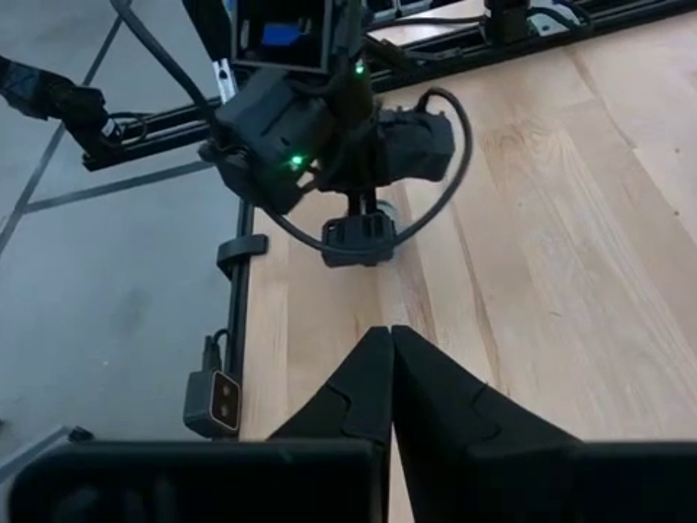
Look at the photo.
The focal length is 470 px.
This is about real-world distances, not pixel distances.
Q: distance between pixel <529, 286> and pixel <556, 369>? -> 80 millimetres.
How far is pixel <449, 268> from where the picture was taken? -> 456 millimetres.
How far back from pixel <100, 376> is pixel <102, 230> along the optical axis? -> 465 millimetres.
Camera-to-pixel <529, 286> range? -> 423 millimetres.
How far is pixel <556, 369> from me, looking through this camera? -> 375 millimetres.
